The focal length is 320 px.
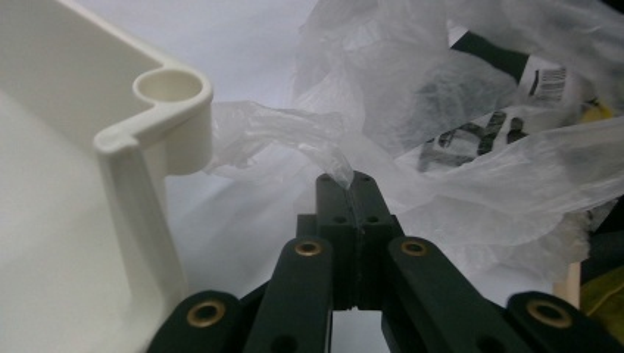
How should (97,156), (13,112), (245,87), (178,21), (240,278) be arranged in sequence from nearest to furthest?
(97,156) → (240,278) → (13,112) → (245,87) → (178,21)

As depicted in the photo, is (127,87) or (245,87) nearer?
(127,87)

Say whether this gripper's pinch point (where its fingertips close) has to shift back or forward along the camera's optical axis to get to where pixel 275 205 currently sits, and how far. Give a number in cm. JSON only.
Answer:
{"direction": "forward", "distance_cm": 5.1}

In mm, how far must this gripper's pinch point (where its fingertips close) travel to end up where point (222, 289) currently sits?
62

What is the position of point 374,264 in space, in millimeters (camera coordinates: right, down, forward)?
(15, 21, 78)

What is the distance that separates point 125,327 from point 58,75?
101mm

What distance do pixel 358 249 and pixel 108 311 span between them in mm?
97

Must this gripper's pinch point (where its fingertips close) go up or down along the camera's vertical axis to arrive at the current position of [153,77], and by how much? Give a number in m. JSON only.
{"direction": "up", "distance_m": 0.034}

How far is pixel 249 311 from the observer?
2.43 inches

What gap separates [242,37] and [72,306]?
247 millimetres

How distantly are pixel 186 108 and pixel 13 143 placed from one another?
0.14m

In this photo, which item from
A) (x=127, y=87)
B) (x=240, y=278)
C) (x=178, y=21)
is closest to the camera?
(x=127, y=87)

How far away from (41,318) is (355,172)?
0.393 feet

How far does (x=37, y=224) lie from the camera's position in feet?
0.43

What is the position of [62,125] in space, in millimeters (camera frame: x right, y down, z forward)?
(-120, -24, 152)

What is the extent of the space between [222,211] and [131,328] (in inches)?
2.47

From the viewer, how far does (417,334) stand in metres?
0.07

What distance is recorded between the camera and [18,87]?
158 millimetres

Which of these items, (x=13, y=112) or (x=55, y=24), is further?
(x=13, y=112)

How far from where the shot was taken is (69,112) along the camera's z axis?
13.9 centimetres

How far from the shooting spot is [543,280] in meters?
0.16

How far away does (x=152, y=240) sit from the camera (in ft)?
0.26

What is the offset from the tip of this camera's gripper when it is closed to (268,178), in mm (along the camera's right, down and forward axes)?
(-33, -6, 57)

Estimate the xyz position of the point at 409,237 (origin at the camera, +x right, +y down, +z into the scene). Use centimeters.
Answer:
(2.3, 1.4, 7.5)

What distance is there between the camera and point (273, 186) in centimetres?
17.0

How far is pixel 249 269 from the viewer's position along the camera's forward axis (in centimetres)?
13.8

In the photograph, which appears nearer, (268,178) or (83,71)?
(83,71)
